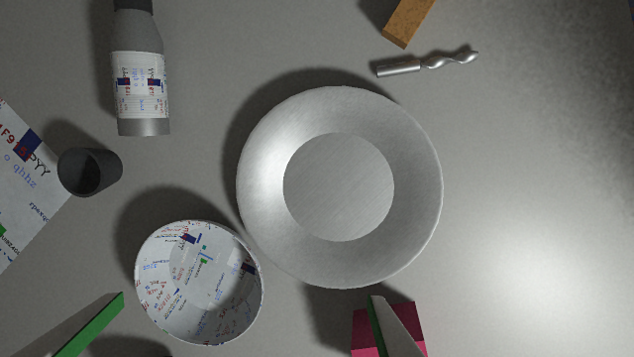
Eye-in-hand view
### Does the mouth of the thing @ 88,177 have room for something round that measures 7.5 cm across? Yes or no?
no

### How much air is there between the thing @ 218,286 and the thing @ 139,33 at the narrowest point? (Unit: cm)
about 7.7 cm

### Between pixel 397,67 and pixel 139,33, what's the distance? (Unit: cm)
about 21.3 cm

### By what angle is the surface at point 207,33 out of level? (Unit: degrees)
about 0 deg

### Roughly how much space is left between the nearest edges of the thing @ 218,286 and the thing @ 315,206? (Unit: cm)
about 0.4 cm

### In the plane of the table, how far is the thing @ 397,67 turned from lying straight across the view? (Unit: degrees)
about 9 deg

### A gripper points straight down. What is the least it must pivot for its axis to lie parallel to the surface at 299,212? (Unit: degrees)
about 90 deg

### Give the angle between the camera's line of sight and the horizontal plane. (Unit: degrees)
about 76 deg

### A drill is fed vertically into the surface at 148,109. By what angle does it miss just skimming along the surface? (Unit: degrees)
about 46 deg

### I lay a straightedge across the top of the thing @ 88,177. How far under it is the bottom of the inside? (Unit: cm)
about 2.6 cm

